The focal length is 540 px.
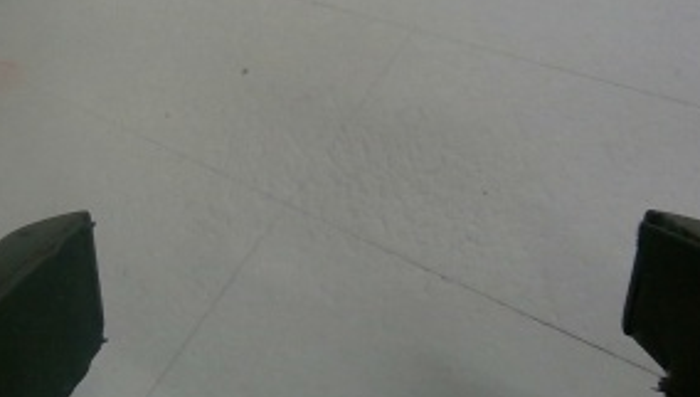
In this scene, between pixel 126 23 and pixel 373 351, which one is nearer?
pixel 373 351

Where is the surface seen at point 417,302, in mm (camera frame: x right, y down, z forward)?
(19, 29, 153)

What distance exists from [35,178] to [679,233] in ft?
0.648

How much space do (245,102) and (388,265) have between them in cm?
8.7

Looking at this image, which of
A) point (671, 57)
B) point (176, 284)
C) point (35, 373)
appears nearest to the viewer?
point (35, 373)

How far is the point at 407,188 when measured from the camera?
0.174 metres

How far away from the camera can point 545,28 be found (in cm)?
20.9

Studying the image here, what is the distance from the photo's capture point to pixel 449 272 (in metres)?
0.157

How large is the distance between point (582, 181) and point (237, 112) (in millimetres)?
121

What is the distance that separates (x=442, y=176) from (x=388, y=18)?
82 millimetres

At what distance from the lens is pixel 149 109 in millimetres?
205

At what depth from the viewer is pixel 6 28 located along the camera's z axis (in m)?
0.244

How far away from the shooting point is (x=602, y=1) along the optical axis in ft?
0.703

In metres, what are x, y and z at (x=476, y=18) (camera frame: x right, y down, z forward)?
(0.050, -0.071, 0.216)

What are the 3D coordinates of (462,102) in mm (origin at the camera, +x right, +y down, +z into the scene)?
(39, -34, 192)

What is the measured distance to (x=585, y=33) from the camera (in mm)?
205

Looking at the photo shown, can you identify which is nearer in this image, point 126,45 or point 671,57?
point 671,57

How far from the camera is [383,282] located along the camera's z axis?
0.157m

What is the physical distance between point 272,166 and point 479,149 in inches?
2.75

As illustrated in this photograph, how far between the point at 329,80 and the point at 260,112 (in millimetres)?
29

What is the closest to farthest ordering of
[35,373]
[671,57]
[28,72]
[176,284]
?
[35,373] → [176,284] → [671,57] → [28,72]

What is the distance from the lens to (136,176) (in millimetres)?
187

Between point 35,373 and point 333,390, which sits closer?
point 35,373
